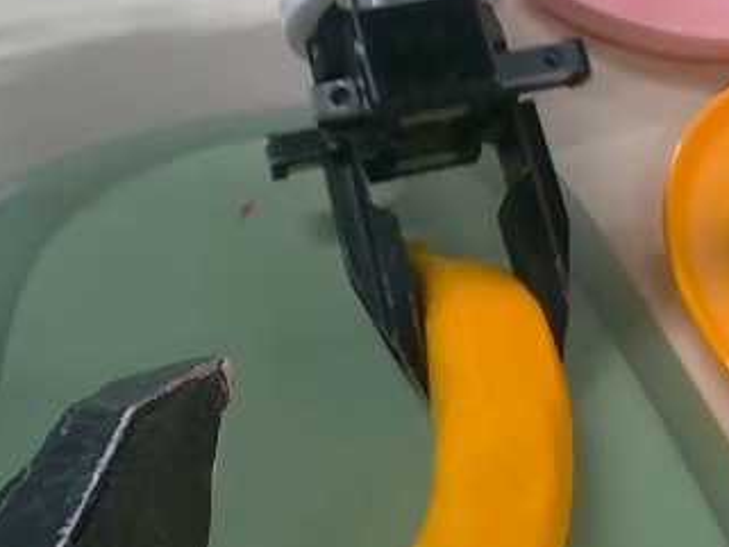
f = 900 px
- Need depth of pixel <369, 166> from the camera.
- 25.5cm
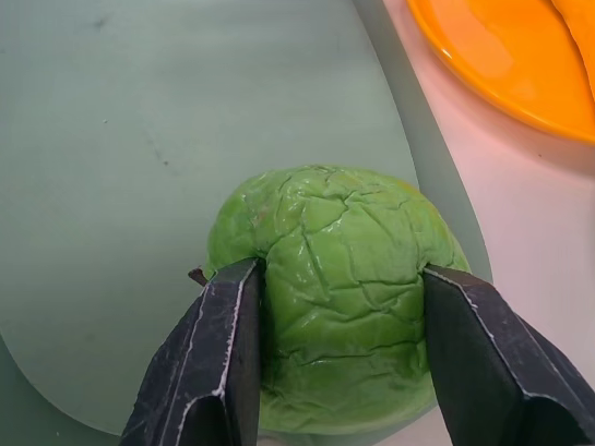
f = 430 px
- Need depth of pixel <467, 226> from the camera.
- 17.9cm
